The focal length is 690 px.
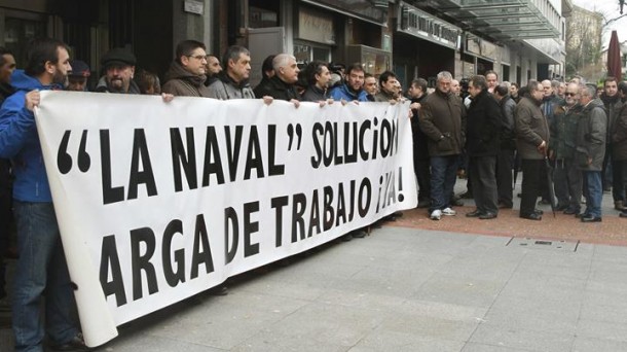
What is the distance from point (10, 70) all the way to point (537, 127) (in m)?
6.52

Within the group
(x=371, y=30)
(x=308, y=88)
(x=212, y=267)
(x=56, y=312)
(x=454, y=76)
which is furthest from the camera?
(x=454, y=76)

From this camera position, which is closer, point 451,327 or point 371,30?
point 451,327

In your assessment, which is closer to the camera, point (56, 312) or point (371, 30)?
point (56, 312)

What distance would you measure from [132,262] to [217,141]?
1.21m

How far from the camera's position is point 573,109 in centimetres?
949

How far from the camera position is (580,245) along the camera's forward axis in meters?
7.60

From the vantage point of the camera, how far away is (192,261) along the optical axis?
4.80 metres

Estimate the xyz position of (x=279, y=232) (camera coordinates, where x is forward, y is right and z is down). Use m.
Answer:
(5.97, -0.30, 0.49)

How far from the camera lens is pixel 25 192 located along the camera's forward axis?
3785 mm

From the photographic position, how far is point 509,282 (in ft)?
19.4

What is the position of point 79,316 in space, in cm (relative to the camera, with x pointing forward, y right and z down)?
(384, -130, 78)

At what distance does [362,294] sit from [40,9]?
5.41 m

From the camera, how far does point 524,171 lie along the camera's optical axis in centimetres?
915

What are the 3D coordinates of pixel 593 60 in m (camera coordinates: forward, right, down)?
(67.25, 27.38, -11.30)

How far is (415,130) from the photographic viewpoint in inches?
391

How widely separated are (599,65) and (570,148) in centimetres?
6713

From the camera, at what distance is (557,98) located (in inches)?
459

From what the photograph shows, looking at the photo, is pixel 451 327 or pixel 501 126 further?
pixel 501 126

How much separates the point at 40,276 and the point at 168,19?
5.77m

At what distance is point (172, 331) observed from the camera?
4508 millimetres

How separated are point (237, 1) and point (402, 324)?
20.6 feet

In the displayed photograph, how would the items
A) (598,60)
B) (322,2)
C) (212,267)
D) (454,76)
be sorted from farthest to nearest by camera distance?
(598,60) → (454,76) → (322,2) → (212,267)
